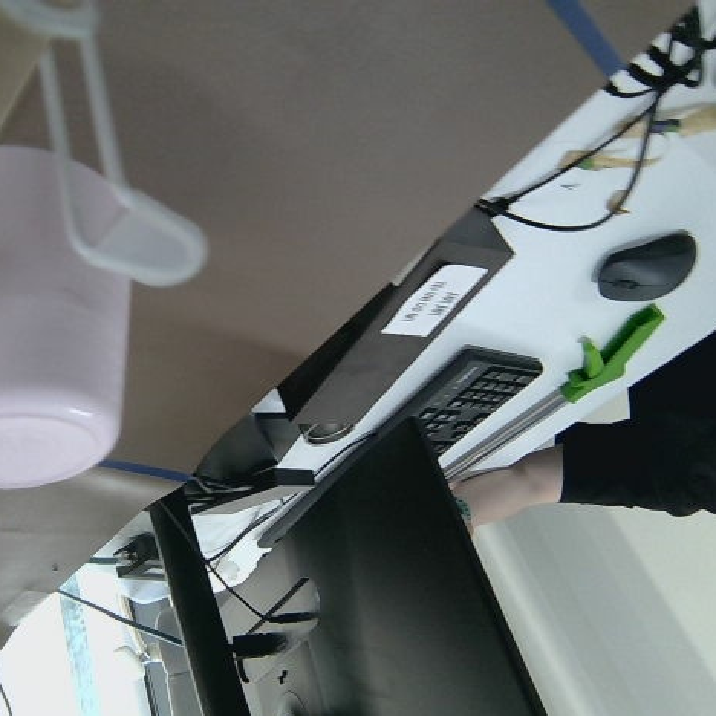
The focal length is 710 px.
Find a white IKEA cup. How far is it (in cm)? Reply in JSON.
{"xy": [9, 328], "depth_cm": 17.8}
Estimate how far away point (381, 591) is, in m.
0.550
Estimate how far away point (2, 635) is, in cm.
74.1
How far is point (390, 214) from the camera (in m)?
0.406
